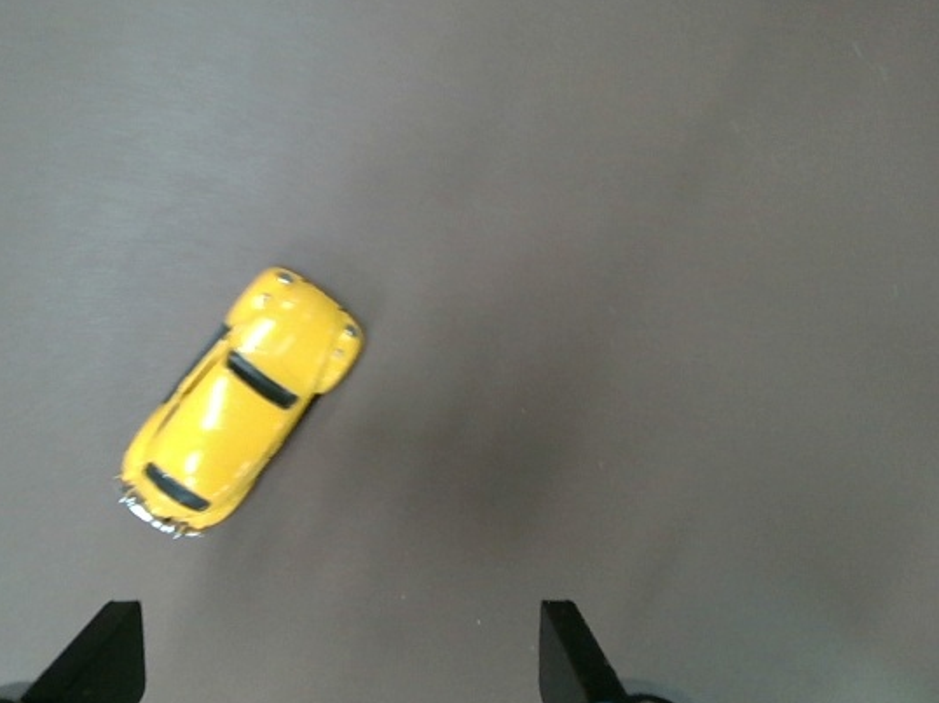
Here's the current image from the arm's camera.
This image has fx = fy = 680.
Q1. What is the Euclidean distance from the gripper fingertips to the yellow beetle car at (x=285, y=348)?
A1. 103 mm

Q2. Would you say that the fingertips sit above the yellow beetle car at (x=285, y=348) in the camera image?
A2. no

